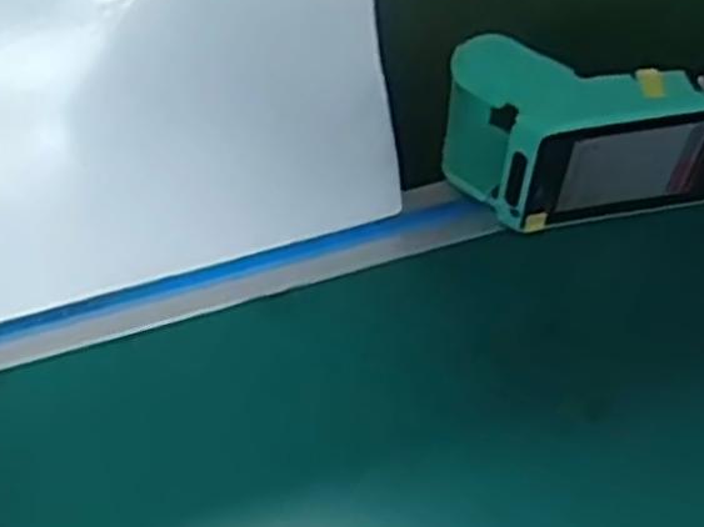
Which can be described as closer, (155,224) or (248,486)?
(248,486)

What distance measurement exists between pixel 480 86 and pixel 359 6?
0.209 feet

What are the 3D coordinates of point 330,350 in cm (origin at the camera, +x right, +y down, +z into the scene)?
(-1.0, 4.1, 45.1)

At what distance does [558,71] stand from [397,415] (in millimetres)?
173

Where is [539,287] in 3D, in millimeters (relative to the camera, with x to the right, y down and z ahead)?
(92, 12, 461)

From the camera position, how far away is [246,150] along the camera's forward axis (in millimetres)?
470

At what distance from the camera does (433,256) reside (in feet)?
1.520

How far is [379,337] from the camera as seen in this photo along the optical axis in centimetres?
45.4

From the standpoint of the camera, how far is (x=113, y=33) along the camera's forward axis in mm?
442

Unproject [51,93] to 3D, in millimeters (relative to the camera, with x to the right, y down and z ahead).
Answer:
(-136, -77, 450)

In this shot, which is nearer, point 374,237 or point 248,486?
point 248,486

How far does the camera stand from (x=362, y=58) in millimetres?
442

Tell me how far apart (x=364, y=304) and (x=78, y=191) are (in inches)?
5.79

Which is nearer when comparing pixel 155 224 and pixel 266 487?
pixel 266 487

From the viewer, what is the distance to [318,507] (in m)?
0.433

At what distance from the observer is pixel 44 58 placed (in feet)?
1.456

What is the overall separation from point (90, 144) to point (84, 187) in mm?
22

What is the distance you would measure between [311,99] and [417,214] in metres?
0.076

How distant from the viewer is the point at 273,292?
1.505 feet

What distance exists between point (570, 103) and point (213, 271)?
18.5cm

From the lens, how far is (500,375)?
450mm
